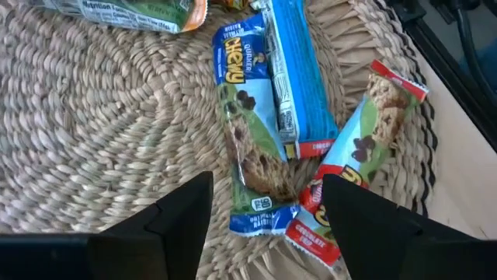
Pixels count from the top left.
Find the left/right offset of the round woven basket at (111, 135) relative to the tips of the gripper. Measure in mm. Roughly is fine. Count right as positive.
-98
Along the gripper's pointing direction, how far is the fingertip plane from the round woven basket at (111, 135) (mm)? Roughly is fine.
53
